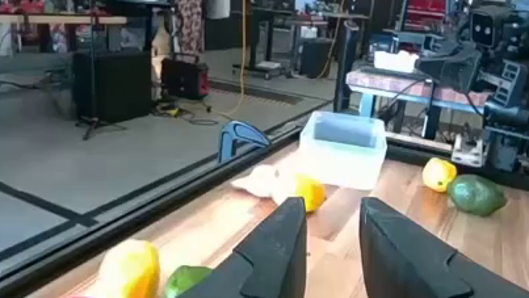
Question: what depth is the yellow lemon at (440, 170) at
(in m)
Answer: Roughly 0.631 m from the viewpoint.

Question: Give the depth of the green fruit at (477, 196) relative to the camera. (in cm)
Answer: Depth: 56.5 cm.

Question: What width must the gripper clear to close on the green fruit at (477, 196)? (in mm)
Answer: Looks like 49 mm.

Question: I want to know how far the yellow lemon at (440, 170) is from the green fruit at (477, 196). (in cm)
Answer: It comes to 7.8 cm.

